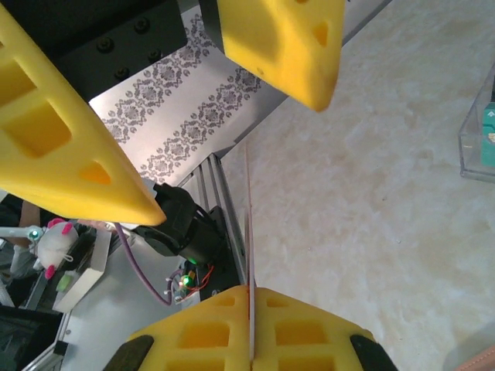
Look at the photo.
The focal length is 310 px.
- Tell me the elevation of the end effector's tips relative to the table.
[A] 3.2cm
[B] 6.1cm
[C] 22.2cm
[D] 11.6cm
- C
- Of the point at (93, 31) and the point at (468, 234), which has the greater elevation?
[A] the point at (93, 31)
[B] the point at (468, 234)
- A
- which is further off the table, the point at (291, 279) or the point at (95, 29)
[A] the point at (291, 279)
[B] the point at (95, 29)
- B
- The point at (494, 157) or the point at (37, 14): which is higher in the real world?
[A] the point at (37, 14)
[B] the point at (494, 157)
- A
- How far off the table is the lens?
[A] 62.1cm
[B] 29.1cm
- B
